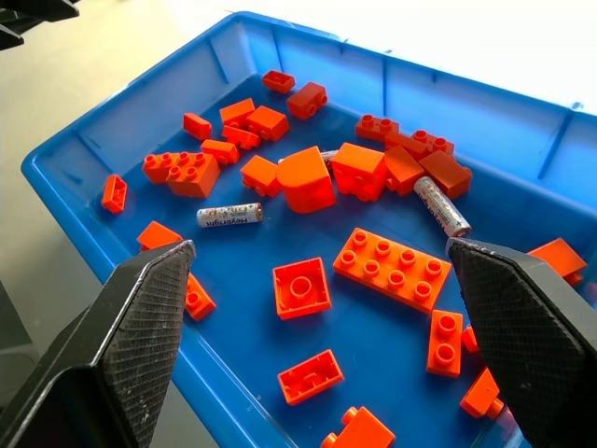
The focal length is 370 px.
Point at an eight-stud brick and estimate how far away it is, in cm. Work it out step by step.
Pixel: (392, 269)
Edge pixels: (344, 245), (441, 290)
Size in pixels = √((441 − 344)² + (290 − 245)²) = 107 px
Physical size ≈ 5.7 cm
Distance from the camera = focal length × physical size / size in pixels = 370 × 5.7 / 107 = 19.7 cm
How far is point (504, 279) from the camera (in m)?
0.07
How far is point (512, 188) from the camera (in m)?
0.22
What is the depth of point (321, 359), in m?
0.18
